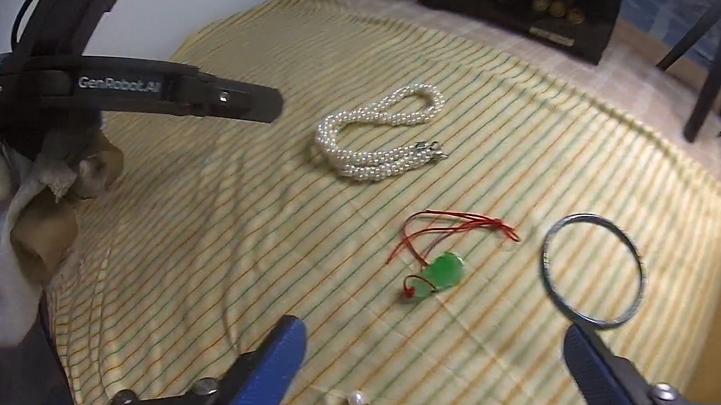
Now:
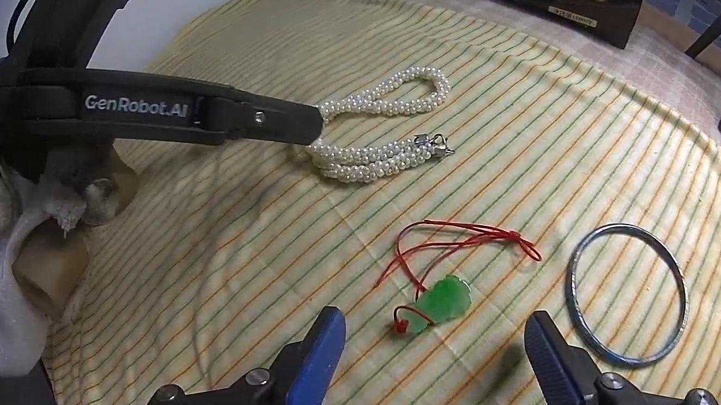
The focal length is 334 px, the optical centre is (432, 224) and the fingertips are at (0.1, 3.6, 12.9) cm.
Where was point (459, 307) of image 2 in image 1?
[455, 278]
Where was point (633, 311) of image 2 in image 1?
[598, 282]
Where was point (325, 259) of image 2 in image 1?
[344, 242]
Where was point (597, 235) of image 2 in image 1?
[566, 222]
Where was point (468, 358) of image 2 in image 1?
[463, 318]
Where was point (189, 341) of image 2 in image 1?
[219, 317]
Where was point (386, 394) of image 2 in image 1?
[398, 348]
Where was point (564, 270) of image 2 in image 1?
[539, 249]
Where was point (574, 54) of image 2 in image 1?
[551, 72]
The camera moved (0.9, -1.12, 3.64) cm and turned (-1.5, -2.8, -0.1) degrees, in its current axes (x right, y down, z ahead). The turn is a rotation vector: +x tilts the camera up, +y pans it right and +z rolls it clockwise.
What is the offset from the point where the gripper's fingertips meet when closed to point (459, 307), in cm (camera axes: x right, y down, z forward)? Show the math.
In image 1: (455, 278)
Lens distortion: small
Without the rotation = (455, 278) rotated by (1.5, 2.8, 0.1) degrees = (471, 269)
Disparity in y = 269 − 307 = -38 px
Pixels from centre = 269 − 224 = 45 px
Depth = (focal length × move down − pixels from centre × move ahead) / disparity = (334 × (-1.12) − 45 × 3.64) / (-38) = (-374.08 − 163.8) / (-38) = -537.88 / (-38) = 14.2 cm
Right of the camera = (x − centre x) × depth / focal length = (459 − 432) × 14.2 / 334 = 1.1 cm
Down from the camera = (y − centre y) × depth / focal length = (307 − 224) × 14.2 / 334 = 3.5 cm
From the fingertips = (right, down, depth) − fingertips = (1.1, 3.5, 14.2) − (0.1, 3.6, 12.9) = (1.0, -0.1, 1.3) cm
Would the fingertips close on that exact spot? maybe
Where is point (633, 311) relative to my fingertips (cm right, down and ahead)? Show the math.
In image 1: (598, 282)
Lens distortion: too large to triangulate
Depth by eye ≈ 12.9 cm
Right of the camera ≈ 9.2 cm
Down from the camera ≈ 4.0 cm
From the fingertips = (right, down, depth) − fingertips = (9.2, 4.0, 12.9) − (0.1, 3.6, 12.9) = (9.1, 0.4, 0.0) cm
Would the fingertips close on that exact spot? no
